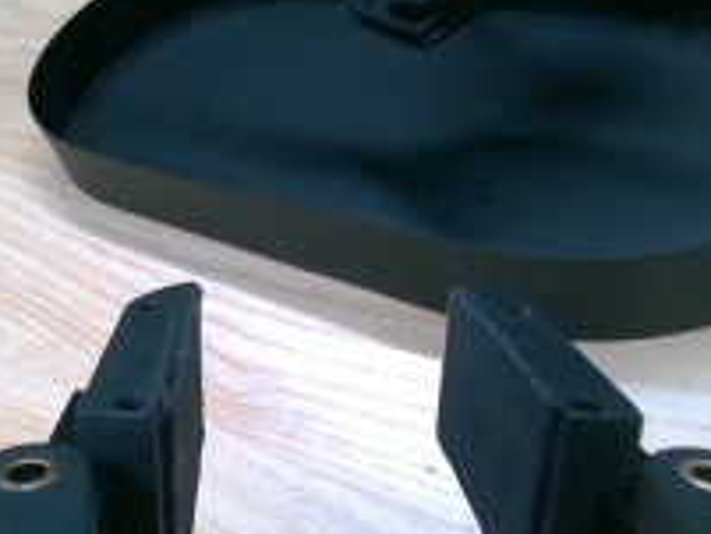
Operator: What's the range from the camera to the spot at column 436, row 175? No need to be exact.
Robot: 25 cm
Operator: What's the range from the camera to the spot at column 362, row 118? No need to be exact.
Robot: 28 cm
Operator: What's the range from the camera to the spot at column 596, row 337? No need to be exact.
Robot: 20 cm
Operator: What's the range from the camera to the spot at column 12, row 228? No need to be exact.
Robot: 28 cm
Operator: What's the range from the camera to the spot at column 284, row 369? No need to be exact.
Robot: 21 cm
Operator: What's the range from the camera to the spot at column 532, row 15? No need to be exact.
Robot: 30 cm
